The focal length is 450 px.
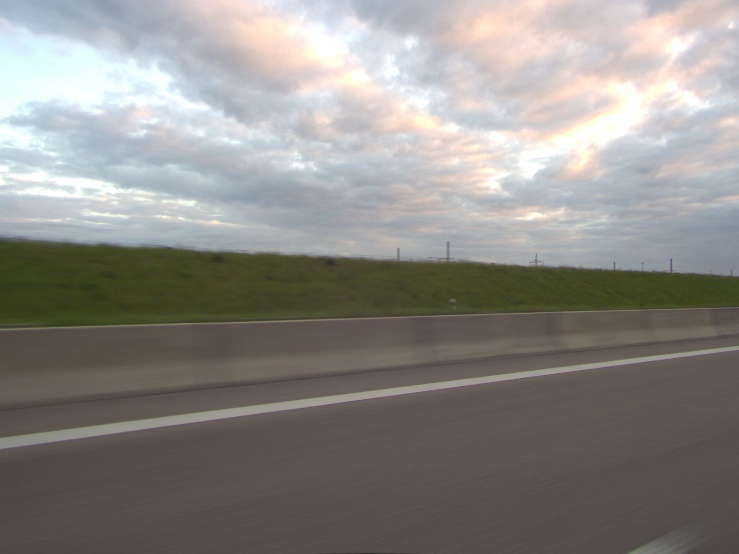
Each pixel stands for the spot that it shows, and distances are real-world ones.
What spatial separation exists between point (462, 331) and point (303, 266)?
25.9 meters

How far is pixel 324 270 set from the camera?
34147 millimetres

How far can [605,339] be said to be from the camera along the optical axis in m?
10.3

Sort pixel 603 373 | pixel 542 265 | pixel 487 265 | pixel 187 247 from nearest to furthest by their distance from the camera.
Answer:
pixel 603 373 < pixel 187 247 < pixel 487 265 < pixel 542 265

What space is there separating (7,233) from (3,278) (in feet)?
15.8

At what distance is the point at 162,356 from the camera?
5747 mm

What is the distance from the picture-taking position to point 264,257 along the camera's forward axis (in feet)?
108

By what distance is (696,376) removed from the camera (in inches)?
285

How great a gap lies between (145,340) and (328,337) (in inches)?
98.9

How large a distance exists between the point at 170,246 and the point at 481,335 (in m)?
27.0

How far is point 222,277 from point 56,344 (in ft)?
81.6

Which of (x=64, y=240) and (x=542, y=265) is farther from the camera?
(x=542, y=265)

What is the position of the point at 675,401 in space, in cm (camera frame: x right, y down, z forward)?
(388, 152, 575)

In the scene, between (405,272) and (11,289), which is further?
(405,272)

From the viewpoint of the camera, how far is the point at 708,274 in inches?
2665

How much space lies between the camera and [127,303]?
24319 mm

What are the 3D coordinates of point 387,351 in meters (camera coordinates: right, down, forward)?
(0.30, 1.17, 7.39)

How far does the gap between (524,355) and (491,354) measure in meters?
0.79

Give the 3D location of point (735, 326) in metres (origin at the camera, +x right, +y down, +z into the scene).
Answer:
(11.07, 1.45, 13.70)

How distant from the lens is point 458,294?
121 ft

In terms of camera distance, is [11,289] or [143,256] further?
[143,256]

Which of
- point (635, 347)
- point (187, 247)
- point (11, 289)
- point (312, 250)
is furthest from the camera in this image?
point (312, 250)

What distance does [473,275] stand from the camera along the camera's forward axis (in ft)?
135
